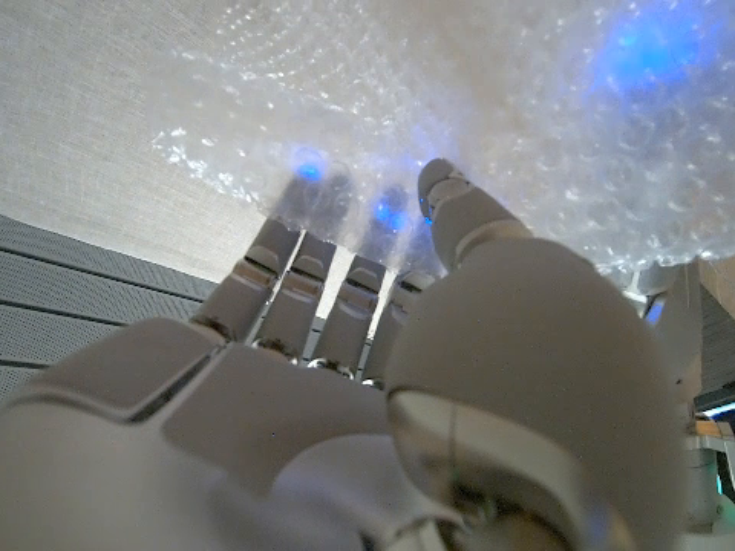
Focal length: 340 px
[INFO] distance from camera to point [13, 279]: 76 centimetres.
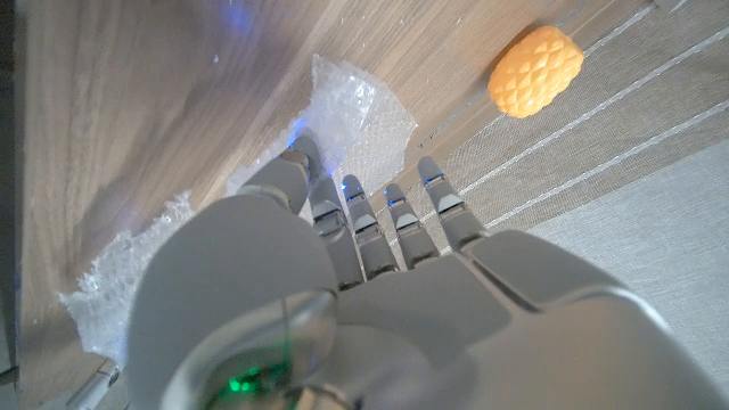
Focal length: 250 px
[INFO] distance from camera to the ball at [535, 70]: 31 centimetres.
